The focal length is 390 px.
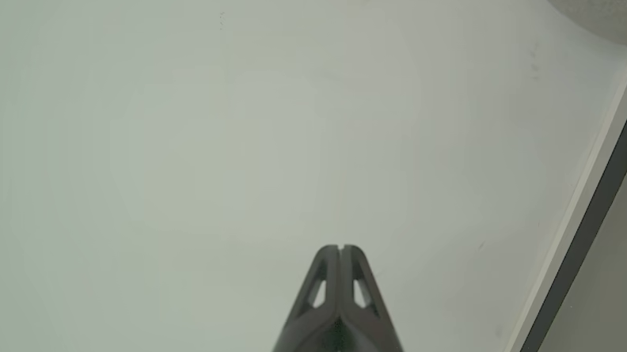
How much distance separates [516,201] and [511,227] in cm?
4.7

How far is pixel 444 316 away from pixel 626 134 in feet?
1.346

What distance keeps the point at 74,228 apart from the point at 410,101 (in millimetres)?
535

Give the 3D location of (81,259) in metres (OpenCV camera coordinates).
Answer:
(-0.374, 0.136, 0.631)

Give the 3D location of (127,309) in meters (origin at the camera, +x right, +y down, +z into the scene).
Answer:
(-0.326, 0.233, 0.667)

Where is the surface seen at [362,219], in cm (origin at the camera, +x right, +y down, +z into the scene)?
(7.6, 6.8, 59.6)

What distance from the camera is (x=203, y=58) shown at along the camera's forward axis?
0.522 m

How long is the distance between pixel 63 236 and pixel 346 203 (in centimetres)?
44.2

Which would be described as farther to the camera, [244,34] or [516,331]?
[516,331]

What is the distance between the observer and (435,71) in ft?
1.699

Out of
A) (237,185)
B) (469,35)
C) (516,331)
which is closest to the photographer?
(469,35)

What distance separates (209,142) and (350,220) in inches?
9.19

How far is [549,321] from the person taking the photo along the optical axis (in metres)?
0.661

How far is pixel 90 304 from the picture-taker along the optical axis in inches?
26.08

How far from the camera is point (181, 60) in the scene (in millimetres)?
523

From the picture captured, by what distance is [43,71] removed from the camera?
528 mm

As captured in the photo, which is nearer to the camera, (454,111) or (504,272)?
(454,111)

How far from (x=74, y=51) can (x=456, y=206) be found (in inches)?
22.00

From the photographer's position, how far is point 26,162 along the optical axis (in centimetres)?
57.1

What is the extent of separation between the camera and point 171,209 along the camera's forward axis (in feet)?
1.962

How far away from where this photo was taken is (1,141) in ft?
1.837

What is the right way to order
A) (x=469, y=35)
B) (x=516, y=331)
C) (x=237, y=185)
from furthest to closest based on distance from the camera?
(x=516, y=331) > (x=237, y=185) > (x=469, y=35)

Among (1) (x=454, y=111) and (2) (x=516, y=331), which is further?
(2) (x=516, y=331)
